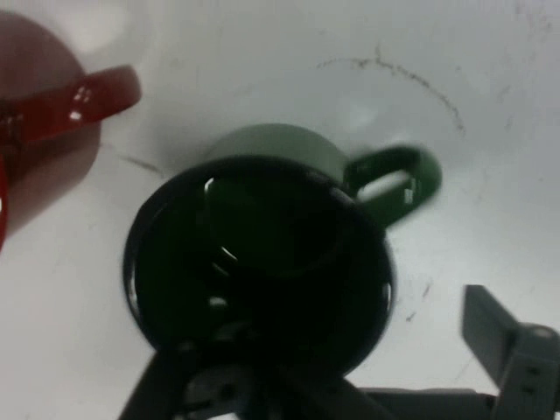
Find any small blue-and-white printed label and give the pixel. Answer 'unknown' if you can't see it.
unknown
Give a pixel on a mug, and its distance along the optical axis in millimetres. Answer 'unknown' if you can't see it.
(x=262, y=254), 228 mm
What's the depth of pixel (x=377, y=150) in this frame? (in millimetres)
Around 235 mm
